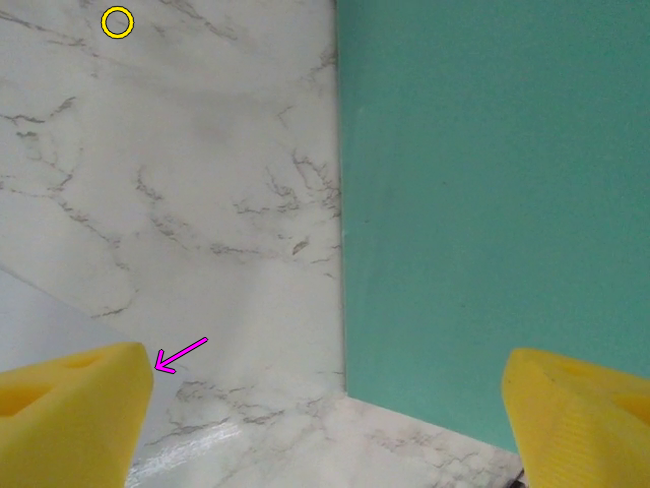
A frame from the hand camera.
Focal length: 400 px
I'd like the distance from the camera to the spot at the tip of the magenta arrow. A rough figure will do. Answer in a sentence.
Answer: Looking through the camera, the spot at the tip of the magenta arrow is about 203 mm away.
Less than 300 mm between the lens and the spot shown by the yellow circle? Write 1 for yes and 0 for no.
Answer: 1
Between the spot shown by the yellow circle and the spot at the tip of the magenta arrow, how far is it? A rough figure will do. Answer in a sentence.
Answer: In the real scene, the spot at the tip of the magenta arrow and the spot shown by the yellow circle are separated by 174 mm, point to point.
